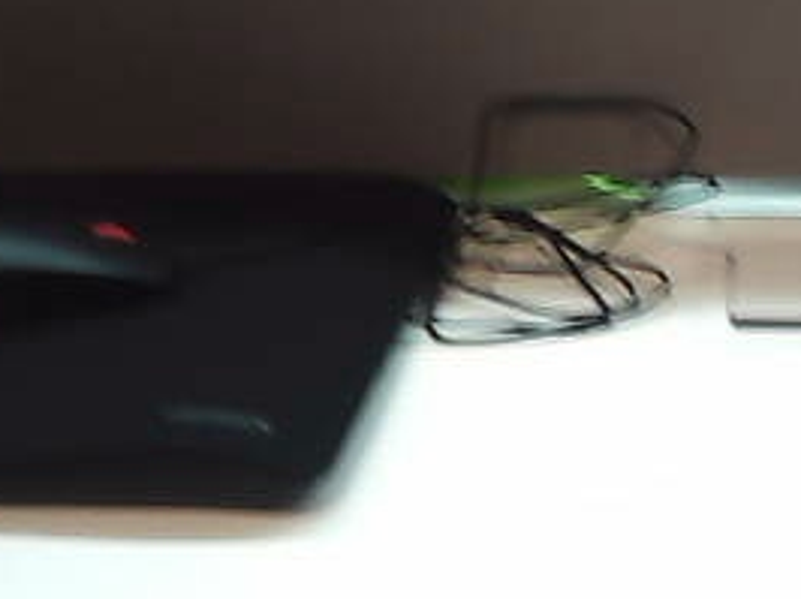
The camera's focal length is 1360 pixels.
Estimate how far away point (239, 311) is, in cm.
53.6
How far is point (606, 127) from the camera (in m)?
0.667
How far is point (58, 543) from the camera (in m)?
0.434
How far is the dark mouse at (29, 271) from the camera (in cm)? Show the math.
Actual size ≈ 4.0 cm
Endpoints: (25, 220), (34, 322)
Size in pixels = sqrt((34 - 25)^2 + (322 - 220)^2) = 102 px
Depth = focal length * actual size / size in pixels = 1360 * 4.0 / 102 = 53.3 cm
